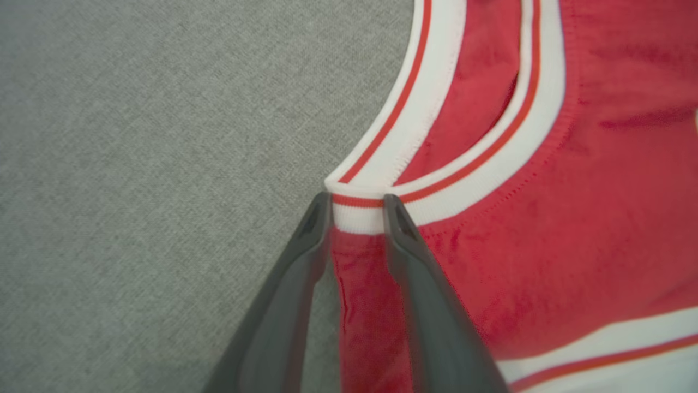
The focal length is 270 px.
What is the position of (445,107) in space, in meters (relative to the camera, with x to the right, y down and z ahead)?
(0.042, -0.035, 0.113)

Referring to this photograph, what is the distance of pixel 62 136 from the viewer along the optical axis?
0.114 m

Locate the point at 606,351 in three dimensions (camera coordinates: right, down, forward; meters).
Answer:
(0.094, 0.059, 0.091)

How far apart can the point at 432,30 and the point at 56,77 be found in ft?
0.600

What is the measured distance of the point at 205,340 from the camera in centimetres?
9.5

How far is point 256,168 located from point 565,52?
0.143 meters

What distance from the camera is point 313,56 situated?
11.9cm

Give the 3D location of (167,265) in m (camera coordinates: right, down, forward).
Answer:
(-0.069, 0.029, 0.100)

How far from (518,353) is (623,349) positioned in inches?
1.55

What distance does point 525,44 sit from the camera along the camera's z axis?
0.117 metres

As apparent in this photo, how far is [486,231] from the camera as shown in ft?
0.326

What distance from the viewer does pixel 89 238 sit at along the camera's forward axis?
0.103 metres

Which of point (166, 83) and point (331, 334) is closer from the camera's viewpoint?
point (331, 334)

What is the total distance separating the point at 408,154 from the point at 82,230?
13.7 cm

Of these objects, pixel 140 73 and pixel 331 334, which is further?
pixel 140 73

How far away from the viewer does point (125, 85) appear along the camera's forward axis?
11.8 centimetres

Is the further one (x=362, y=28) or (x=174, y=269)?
(x=362, y=28)

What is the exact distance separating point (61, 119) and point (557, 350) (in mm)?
228

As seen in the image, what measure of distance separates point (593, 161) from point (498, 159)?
0.038 meters

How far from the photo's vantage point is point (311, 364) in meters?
0.095

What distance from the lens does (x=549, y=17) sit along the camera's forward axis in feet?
0.383
